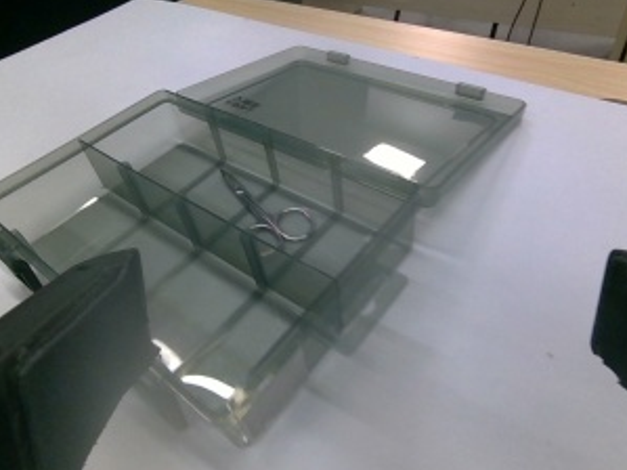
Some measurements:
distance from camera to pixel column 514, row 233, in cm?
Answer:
Approx. 23.4 cm.
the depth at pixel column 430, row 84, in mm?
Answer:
Approx. 331 mm.
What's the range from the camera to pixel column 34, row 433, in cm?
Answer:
Approx. 5.7 cm.
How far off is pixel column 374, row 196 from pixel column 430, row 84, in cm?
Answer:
Approx. 14.4 cm.
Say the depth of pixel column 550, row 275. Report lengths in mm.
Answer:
Approx. 214 mm.
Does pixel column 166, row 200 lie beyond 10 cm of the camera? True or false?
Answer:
True.
